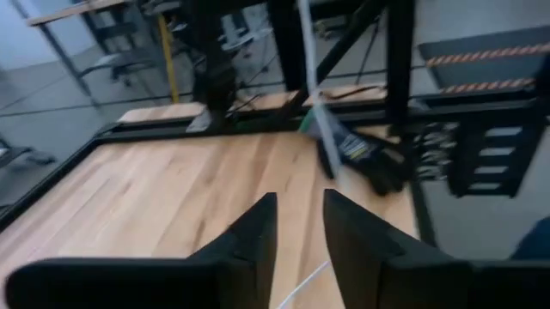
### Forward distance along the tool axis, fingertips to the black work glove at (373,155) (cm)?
About 31.9 centimetres.

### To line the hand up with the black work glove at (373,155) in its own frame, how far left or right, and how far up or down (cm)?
Right by 14.1 centimetres; down by 9.3 centimetres.

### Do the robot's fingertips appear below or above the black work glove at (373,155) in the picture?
Below.

